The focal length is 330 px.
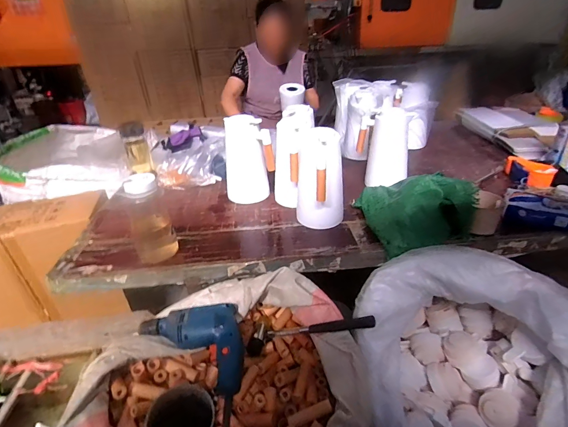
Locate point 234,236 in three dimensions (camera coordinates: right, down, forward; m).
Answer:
(-0.128, 0.059, 0.868)

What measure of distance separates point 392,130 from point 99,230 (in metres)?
0.898

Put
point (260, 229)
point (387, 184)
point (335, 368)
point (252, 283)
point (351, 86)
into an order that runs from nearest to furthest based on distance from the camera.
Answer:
1. point (335, 368)
2. point (252, 283)
3. point (260, 229)
4. point (387, 184)
5. point (351, 86)

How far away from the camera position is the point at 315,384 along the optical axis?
0.658m

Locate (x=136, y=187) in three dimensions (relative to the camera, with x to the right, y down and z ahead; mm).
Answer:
(-306, -56, 695)

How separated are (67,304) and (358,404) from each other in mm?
926

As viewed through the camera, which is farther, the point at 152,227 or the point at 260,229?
the point at 260,229

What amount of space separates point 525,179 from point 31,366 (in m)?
1.513

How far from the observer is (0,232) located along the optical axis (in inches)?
36.09

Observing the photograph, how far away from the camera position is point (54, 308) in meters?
1.042

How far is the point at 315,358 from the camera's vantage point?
681 mm

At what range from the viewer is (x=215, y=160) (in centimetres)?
119.2

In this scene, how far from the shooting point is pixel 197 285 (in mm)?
788

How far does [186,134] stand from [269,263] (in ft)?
2.722

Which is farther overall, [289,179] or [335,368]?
[289,179]

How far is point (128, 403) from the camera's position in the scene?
60.5cm

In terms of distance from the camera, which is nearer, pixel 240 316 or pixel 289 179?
pixel 240 316

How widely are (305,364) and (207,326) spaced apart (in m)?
0.211

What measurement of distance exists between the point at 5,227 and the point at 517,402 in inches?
50.88

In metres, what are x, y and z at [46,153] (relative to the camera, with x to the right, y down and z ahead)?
(-1.039, -0.266, 1.468)

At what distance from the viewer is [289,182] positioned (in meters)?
0.930

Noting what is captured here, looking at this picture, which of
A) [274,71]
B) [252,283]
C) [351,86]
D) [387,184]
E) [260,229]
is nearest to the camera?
[252,283]

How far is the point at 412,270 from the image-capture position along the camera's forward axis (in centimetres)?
66.2
